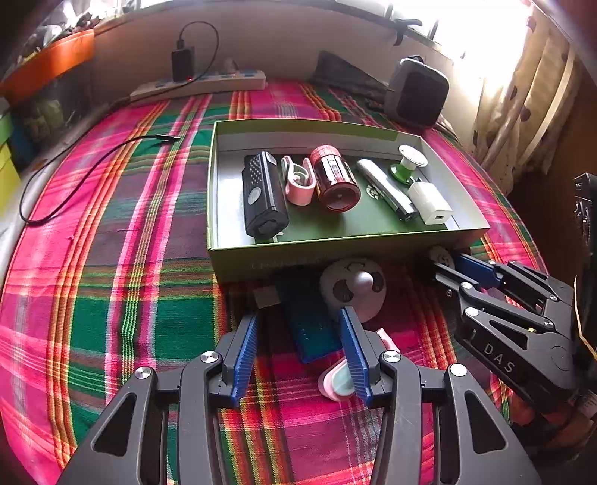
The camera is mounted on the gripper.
lens-to-spot at (250,355) distance: 3.6 in
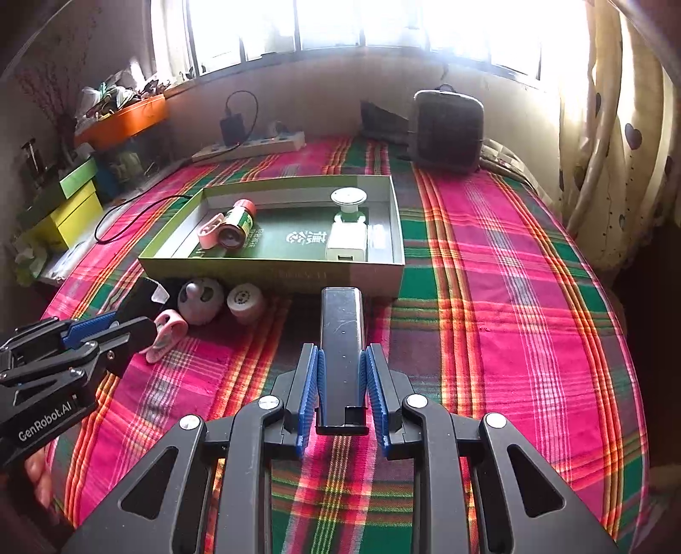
lens-to-spot at (333,228) distance: 9.1 in
